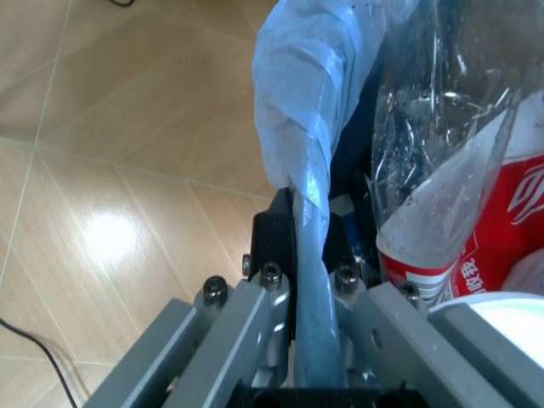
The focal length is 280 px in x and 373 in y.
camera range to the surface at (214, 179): 86.6 centimetres.
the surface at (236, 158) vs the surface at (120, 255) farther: The surface at (236, 158).
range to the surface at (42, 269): 71.7 centimetres.
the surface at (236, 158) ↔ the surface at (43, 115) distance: 54.2 centimetres.
